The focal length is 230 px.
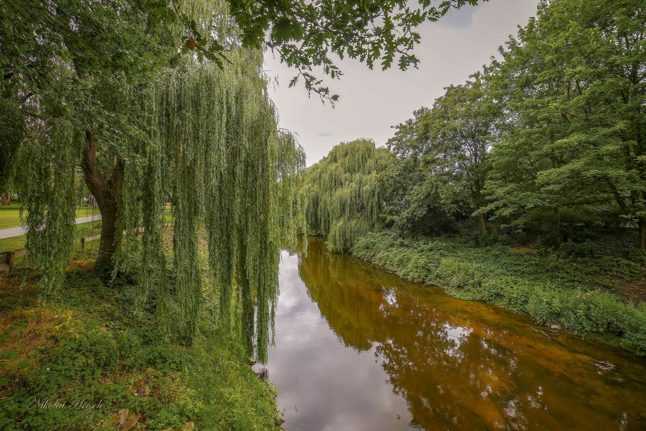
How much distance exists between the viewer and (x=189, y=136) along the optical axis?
12.4 feet

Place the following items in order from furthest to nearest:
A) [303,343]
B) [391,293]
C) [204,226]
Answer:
[391,293] → [303,343] → [204,226]

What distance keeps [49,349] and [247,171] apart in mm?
3754

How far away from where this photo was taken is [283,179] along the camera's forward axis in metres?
4.95

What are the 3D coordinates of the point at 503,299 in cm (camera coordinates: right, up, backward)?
(691, -324, -877)

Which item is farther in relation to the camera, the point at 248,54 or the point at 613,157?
the point at 613,157

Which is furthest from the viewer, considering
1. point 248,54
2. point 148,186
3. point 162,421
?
point 248,54

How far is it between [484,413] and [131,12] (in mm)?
9719

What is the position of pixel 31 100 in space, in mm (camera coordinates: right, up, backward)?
(-4654, 1838, -3648)

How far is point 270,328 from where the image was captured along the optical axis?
318 inches

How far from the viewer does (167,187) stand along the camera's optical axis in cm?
372

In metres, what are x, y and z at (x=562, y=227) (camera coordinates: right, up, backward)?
(10.99, -0.55, -10.48)

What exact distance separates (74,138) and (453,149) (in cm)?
1484

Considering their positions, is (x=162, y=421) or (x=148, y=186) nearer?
(x=162, y=421)

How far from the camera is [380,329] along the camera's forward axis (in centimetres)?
775

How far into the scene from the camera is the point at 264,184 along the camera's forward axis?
15.4 ft

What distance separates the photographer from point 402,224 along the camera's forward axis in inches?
571

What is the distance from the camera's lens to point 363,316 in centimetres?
858

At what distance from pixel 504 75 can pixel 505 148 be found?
3.80 metres

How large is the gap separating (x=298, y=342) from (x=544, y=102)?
495 inches

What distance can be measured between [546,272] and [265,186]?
10945mm

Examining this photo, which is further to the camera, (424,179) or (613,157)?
(424,179)

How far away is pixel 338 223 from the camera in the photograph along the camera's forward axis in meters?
16.7
